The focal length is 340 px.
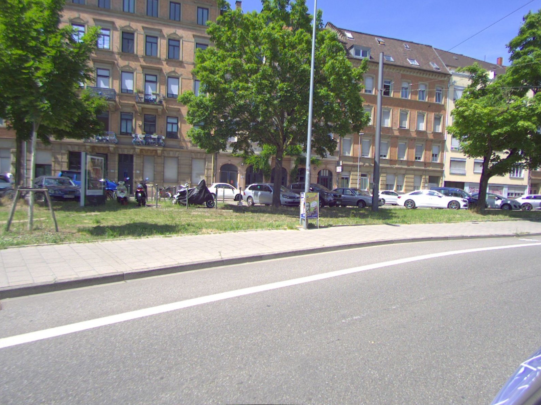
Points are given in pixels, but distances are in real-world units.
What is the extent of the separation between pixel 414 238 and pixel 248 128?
29.2 feet

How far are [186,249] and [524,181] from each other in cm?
4991

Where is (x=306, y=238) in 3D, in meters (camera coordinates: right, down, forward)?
(1.02, 1.00, 9.70)

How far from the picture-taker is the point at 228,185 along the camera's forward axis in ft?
98.5

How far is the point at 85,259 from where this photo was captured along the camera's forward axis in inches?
248

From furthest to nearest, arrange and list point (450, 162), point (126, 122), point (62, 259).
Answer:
point (450, 162) > point (126, 122) > point (62, 259)

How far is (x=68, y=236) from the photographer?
7.85 metres

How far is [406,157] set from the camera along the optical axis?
3835 centimetres

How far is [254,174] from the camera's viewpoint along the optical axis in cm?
3871

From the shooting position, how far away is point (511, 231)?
14.9 metres

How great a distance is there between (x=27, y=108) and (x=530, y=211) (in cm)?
2872

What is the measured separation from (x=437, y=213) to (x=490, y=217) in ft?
9.17

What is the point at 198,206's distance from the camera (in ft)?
56.2

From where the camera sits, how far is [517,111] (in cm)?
1818

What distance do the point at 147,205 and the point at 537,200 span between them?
31.3 m

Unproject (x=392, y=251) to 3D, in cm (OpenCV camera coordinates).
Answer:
(321, 125, 893)

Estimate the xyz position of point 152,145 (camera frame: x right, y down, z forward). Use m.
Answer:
(-10.35, -4.76, 29.03)

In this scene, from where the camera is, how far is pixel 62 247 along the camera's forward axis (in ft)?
23.3

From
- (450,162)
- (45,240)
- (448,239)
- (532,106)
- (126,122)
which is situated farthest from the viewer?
(450,162)

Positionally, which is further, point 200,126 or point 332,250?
point 200,126

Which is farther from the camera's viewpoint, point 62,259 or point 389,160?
point 389,160

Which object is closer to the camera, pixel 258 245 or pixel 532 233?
pixel 258 245

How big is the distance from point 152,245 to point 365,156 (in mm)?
32181
